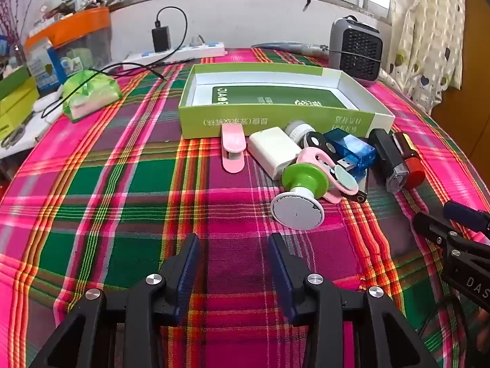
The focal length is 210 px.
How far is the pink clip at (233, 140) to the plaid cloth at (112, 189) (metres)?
0.109

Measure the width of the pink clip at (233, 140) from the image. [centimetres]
1.7

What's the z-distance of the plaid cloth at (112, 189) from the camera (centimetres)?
15.7

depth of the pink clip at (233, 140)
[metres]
0.158

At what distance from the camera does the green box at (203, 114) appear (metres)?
0.176

